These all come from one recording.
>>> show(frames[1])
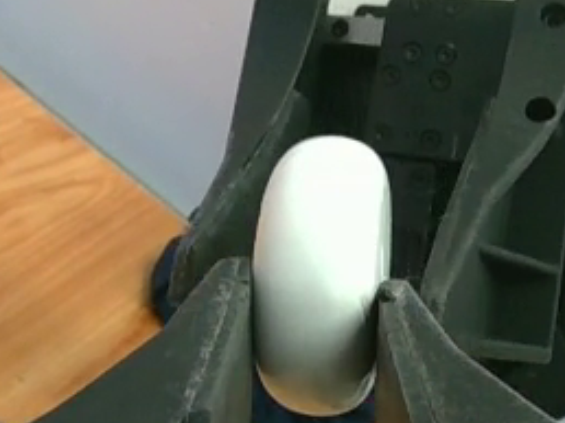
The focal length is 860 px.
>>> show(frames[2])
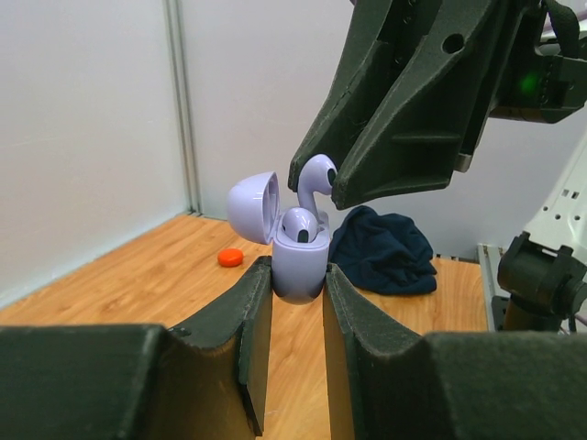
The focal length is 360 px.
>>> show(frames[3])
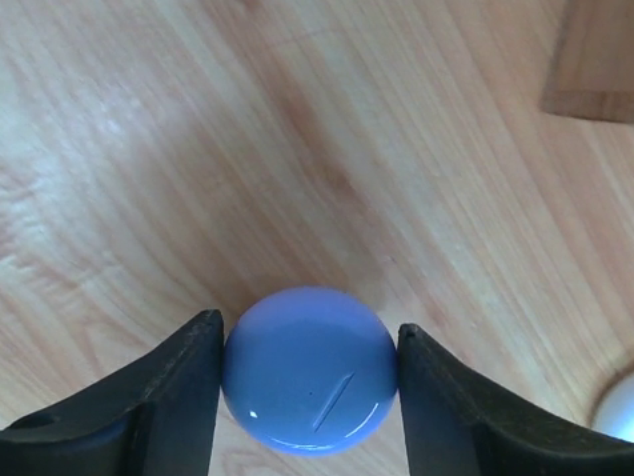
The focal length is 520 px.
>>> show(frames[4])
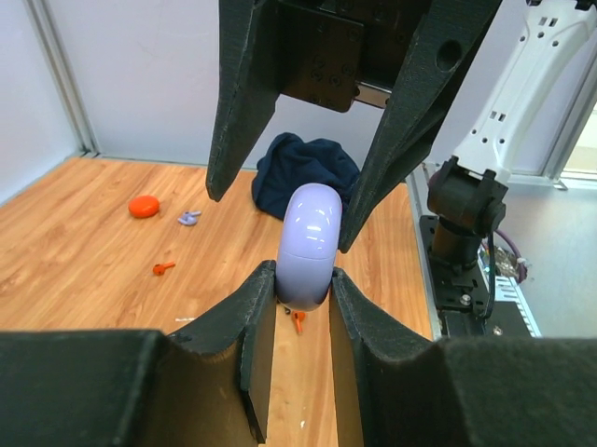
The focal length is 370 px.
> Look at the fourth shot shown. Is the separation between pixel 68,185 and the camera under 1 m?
Yes.
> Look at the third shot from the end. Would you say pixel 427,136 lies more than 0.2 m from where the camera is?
No.
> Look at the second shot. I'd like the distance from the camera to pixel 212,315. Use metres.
0.087 m.
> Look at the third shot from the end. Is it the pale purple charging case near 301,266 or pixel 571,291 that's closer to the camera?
The pale purple charging case near 301,266.
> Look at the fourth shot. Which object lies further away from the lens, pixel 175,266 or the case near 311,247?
Pixel 175,266.
